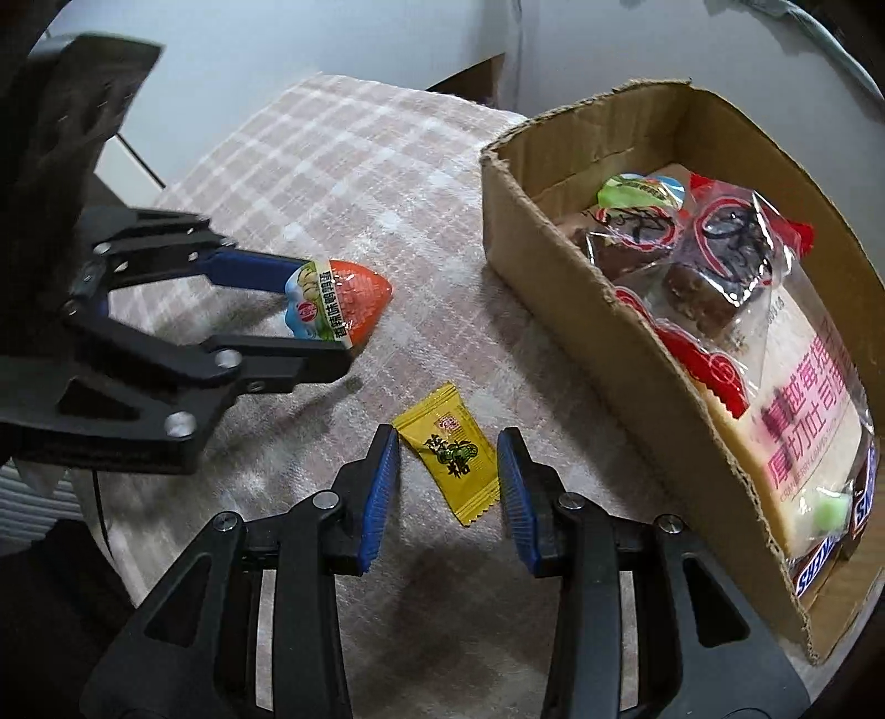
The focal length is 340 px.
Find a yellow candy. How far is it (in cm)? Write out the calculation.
Pixel: (441, 430)
Endpoints: (430, 472), (484, 435)
Size in pixels = sqrt((484 - 430)^2 + (472 - 435)^2) = 65 px
Real size ≈ 2.5 cm
Depth = focal length * real size / size in pixels = 340 * 2.5 / 65 = 13.1 cm
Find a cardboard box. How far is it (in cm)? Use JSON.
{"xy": [545, 171], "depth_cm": 11.8}
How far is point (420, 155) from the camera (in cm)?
18.3
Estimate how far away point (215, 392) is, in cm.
8.1
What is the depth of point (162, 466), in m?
0.061
